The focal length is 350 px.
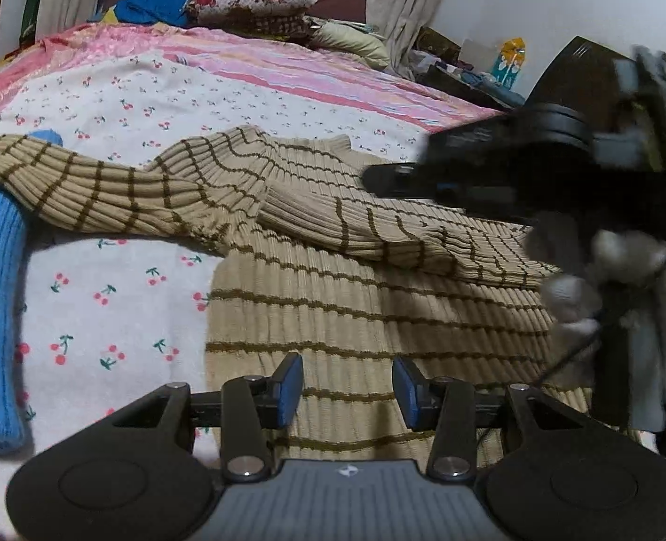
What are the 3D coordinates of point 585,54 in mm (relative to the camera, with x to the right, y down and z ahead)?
(1125, -999, 1058)

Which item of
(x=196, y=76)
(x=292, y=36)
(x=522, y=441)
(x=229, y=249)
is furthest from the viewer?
(x=292, y=36)

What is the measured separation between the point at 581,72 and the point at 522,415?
1.715 meters

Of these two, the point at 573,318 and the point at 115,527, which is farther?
the point at 573,318

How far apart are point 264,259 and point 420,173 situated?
0.335 feet

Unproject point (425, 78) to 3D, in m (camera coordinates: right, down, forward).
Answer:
(0.520, -1.113, 1.769)

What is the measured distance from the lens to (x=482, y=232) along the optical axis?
1.148ft

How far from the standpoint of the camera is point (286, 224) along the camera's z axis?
22.5 cm

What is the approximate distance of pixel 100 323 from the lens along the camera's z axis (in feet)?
0.504

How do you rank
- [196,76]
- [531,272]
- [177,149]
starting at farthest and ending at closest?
1. [196,76]
2. [531,272]
3. [177,149]

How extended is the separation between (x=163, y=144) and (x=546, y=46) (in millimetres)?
1993

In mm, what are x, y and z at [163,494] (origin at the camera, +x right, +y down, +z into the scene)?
(-30, 39, 47)

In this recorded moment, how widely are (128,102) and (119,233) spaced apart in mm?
238

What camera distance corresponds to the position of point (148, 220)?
192 mm

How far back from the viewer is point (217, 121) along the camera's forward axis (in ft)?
1.184

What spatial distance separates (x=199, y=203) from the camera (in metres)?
0.220

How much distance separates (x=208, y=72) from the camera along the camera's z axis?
20.67 inches

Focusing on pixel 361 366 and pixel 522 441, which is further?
pixel 361 366

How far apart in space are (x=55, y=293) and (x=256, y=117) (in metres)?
0.339

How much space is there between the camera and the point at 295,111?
0.479 m

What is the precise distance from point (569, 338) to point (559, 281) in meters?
0.027

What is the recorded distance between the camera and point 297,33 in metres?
1.444

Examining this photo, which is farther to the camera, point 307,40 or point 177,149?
point 307,40
